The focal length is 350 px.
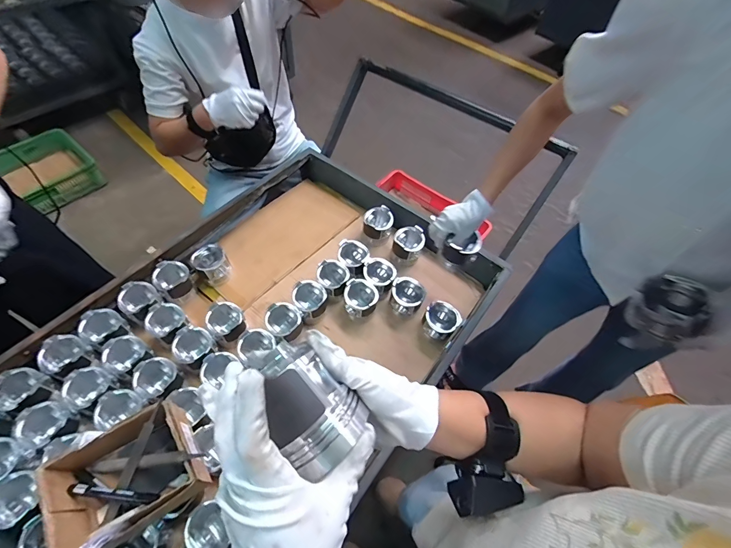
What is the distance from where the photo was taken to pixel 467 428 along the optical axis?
1.062 ft

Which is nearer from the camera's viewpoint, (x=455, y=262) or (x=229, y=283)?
(x=455, y=262)

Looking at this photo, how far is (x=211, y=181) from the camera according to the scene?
1227 millimetres

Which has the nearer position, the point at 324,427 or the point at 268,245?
the point at 324,427

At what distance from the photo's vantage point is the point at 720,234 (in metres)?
0.48

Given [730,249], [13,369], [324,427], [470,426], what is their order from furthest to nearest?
[13,369] > [730,249] > [470,426] > [324,427]

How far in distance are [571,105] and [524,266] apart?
5.219ft

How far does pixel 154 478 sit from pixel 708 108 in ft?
3.22

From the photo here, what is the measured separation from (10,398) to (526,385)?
4.571 ft

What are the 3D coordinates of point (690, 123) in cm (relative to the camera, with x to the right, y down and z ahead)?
(39.6, -18.4, 43.0)

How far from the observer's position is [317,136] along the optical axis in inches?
87.10

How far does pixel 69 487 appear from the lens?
565 millimetres

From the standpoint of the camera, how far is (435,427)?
30.2cm

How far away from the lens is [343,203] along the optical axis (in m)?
1.15

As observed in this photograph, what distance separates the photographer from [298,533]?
21.9 centimetres

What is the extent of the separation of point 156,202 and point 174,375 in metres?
1.64

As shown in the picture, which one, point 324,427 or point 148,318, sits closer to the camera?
point 324,427

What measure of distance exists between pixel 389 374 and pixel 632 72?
507mm

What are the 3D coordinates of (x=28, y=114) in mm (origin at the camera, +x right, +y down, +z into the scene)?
(-1924, -911, 2010)

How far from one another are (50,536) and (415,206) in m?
2.00

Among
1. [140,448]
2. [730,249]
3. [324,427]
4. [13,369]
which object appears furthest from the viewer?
[13,369]

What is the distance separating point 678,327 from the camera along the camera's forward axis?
0.49 meters

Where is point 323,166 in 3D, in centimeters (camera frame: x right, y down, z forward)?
(-13.5, -34.9, 114.5)
